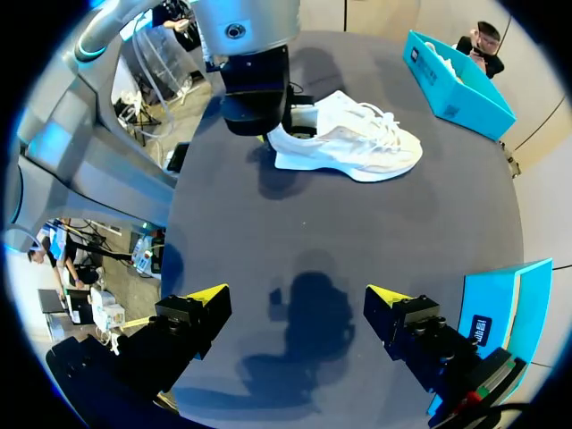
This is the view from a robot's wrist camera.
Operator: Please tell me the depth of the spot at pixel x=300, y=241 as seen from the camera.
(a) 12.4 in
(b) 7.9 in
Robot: (a)
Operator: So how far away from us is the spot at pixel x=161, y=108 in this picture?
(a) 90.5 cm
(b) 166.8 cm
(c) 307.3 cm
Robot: (b)
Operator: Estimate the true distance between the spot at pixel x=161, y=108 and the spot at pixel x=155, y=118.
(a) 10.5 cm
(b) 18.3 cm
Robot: (b)
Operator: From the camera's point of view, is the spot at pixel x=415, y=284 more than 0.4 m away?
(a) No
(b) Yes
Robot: (a)
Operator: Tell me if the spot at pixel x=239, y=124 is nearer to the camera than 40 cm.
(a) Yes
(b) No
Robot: (a)
